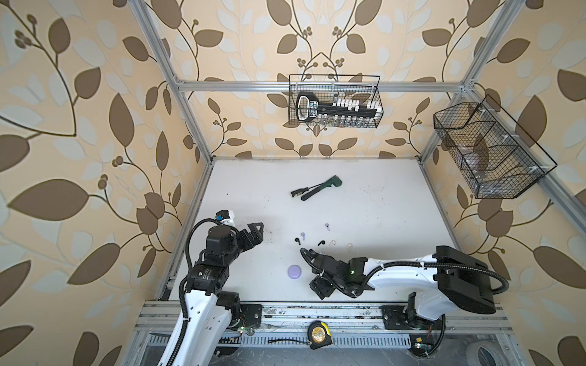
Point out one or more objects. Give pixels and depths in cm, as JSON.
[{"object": "grey tape roll", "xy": [472, 358], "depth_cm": 65.3}, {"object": "black yellow screwdriver", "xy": [293, 194], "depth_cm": 105.1}, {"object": "green pipe wrench", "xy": [335, 181], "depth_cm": 110.9}, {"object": "yellow black tape measure", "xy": [319, 333], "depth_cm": 69.3}, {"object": "purple round charging case", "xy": [294, 271], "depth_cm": 84.0}, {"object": "black cable on rail", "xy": [277, 339], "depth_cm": 71.5}]
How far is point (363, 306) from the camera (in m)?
0.779
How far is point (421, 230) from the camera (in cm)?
95.6
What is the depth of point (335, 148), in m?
1.214
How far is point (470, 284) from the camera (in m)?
0.434
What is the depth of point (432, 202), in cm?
105.7
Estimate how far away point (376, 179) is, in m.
1.126
